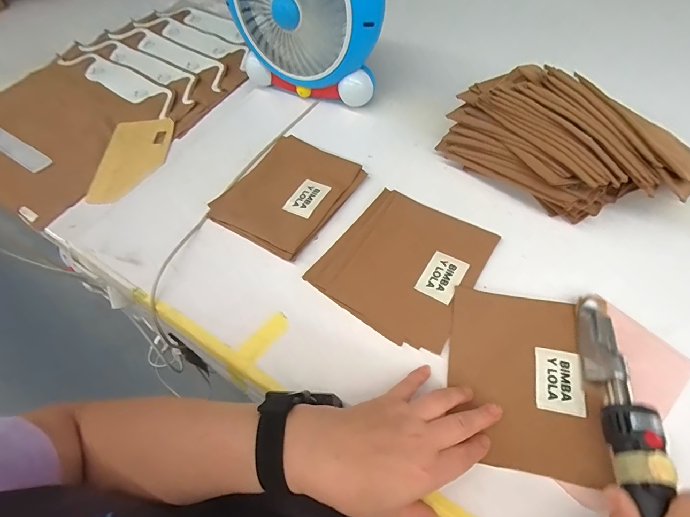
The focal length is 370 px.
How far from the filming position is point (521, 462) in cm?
31.4

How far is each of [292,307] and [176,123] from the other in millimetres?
444

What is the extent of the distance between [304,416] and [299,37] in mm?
534

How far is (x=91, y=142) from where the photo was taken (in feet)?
2.220

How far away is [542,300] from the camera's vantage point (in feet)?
1.296

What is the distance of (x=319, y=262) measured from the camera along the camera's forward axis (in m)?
0.439

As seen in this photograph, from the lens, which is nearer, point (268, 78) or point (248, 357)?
point (248, 357)

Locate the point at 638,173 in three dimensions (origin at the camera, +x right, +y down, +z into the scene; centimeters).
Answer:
(30.4, -8.8, 38.6)

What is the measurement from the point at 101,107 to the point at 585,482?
903 millimetres

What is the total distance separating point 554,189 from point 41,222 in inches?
27.64

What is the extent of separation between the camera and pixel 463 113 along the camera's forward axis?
0.481 meters

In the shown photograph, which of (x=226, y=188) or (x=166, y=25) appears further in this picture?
(x=166, y=25)

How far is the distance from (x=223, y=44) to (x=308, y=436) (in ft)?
2.565

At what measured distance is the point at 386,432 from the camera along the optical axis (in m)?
0.276

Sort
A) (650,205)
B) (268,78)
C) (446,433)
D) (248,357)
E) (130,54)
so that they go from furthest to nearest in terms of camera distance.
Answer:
(130,54) > (268,78) > (650,205) > (248,357) > (446,433)

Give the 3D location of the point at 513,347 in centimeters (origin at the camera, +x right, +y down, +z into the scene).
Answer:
(16.9, 9.1, 36.8)

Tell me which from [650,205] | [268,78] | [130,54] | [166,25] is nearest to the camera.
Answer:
[650,205]

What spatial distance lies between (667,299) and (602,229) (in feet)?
0.321

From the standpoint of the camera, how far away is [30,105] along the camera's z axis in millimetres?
666

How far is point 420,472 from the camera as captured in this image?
26.2 centimetres

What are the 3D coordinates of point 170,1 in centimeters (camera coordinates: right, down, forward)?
(-42.3, -62.0, 89.6)

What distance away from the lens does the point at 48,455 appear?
24.3cm

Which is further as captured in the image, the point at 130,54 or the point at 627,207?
the point at 130,54
